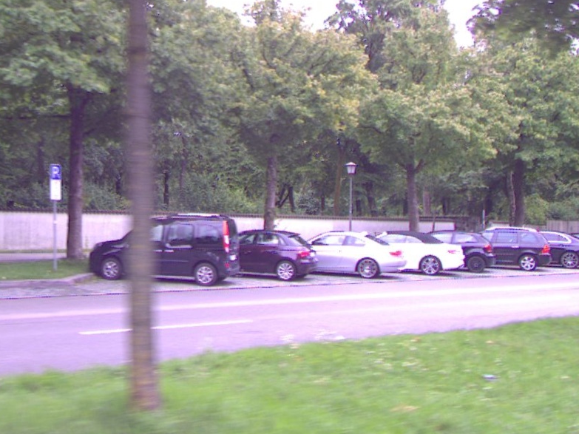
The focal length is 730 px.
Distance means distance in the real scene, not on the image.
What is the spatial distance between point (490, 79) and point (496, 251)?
285 inches

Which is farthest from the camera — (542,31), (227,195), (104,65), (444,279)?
(227,195)

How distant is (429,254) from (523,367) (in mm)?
19791

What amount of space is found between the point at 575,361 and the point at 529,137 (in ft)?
96.4

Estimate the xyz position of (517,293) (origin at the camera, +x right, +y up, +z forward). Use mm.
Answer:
(4665, -1553, 16872)

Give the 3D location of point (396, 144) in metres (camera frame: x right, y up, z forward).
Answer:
(4.26, 2.90, 31.90)

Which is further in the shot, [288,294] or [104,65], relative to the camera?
[104,65]

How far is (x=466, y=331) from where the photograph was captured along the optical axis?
8962 mm

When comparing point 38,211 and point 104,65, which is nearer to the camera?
point 104,65

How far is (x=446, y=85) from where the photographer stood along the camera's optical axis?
29.9 meters

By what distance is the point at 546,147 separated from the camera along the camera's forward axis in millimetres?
34262

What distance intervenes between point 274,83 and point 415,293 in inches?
405

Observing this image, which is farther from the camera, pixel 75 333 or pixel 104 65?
pixel 104 65

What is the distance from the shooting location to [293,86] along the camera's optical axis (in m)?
24.8

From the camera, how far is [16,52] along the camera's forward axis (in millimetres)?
16691

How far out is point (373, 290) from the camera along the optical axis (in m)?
16.9

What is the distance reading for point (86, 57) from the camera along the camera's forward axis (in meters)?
17.9

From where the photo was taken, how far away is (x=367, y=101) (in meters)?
29.9

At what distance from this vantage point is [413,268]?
25791 mm

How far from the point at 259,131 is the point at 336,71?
132 inches

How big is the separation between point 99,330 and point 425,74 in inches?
998

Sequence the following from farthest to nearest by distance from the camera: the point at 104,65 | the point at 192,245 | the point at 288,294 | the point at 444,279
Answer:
the point at 444,279 > the point at 192,245 > the point at 104,65 > the point at 288,294

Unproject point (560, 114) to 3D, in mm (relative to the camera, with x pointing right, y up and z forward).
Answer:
(11181, 4205, 34307)
